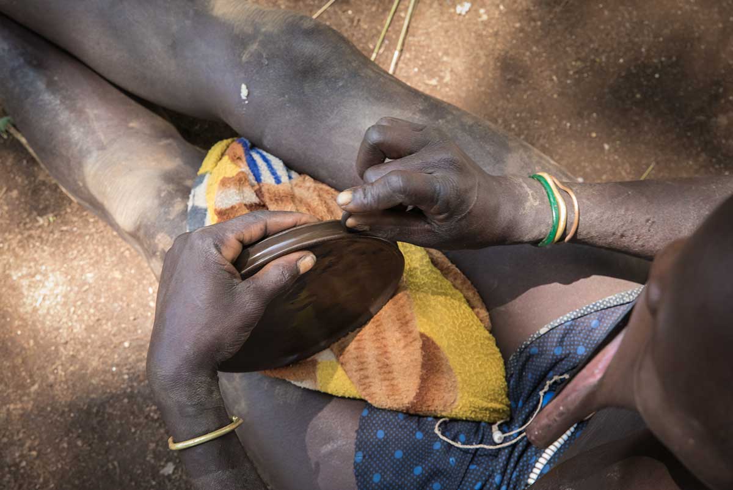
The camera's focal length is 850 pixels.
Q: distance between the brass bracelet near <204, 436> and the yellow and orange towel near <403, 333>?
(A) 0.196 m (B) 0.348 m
(A) 0.196 m

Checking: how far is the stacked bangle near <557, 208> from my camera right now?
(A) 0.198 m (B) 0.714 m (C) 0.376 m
(B) 0.714 m

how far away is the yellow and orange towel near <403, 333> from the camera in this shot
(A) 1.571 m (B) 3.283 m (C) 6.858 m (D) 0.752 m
(D) 0.752 m

